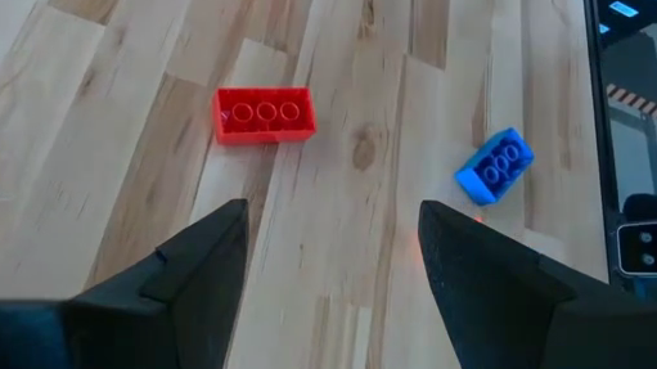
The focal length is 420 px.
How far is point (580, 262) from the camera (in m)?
0.36
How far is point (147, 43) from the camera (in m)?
0.28
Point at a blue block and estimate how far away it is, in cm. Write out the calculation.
Location: (494, 165)
Endpoints: (477, 149), (512, 183)
Size in the image = √((512 − 477)² + (183 − 149)²) = 49 px
Real size ≈ 3.8 cm
Depth = focal length × real size ÷ size in the image = 420 × 3.8 ÷ 49 = 32.6 cm
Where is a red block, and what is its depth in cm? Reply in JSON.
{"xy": [262, 117], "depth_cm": 27.1}
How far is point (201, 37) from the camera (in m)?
0.30
